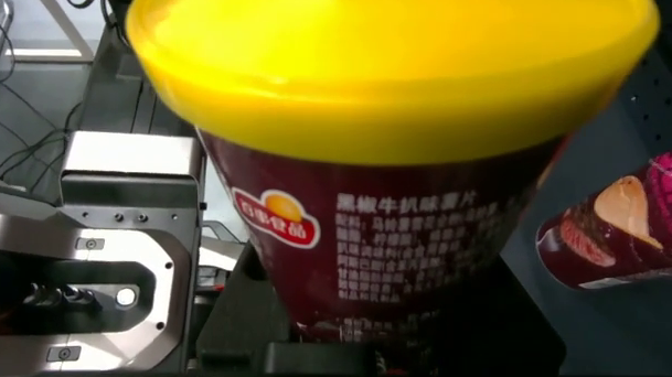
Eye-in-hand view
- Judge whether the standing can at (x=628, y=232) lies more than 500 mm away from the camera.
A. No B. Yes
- A
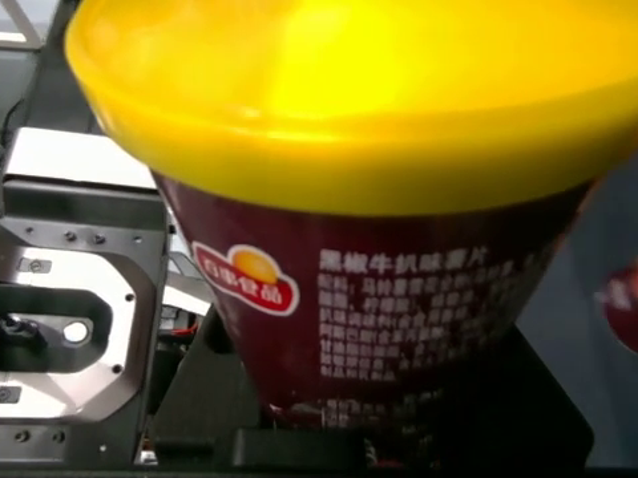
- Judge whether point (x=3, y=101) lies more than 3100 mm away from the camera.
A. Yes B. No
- B
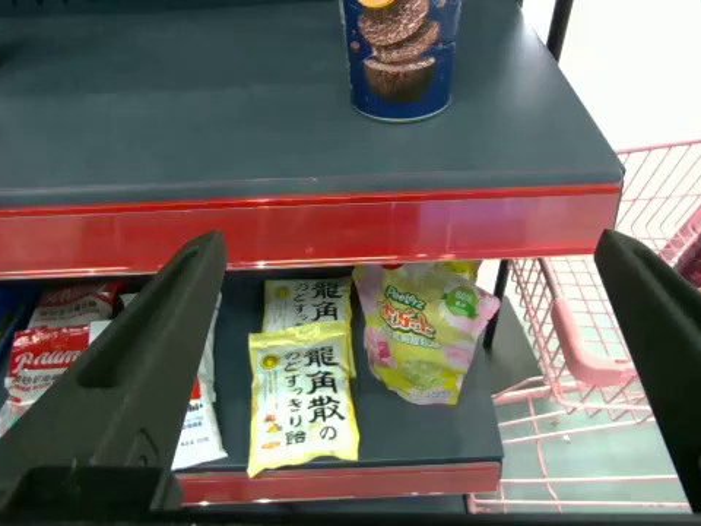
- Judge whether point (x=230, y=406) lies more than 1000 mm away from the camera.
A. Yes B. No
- B
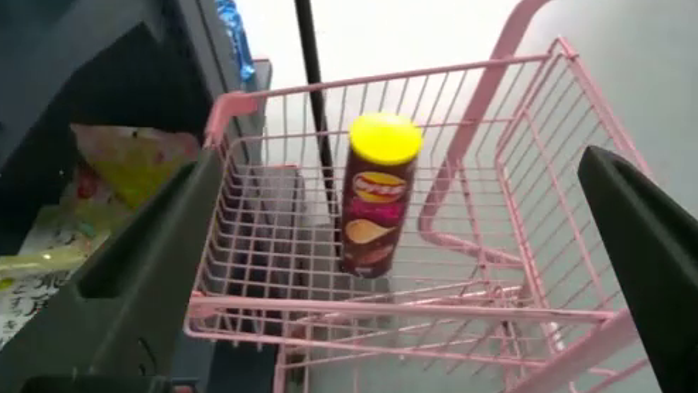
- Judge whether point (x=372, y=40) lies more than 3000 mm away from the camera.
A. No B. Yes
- A
